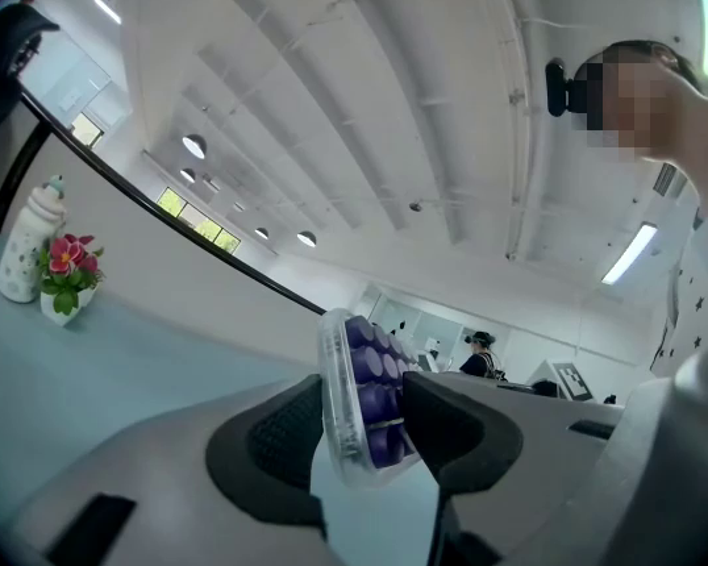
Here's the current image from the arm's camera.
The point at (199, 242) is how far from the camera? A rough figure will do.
0.5 m
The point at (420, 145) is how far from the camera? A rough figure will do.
2.2 m
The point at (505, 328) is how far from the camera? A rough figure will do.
2.9 m
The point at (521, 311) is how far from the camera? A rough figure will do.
2.7 m
